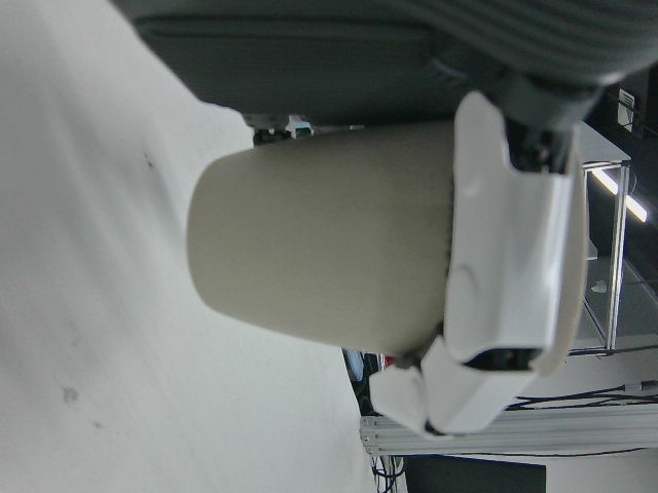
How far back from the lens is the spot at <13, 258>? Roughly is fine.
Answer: 19 cm
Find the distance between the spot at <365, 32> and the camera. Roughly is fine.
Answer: 7 cm
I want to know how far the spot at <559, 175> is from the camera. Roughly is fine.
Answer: 7 cm
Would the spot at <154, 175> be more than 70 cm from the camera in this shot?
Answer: nope
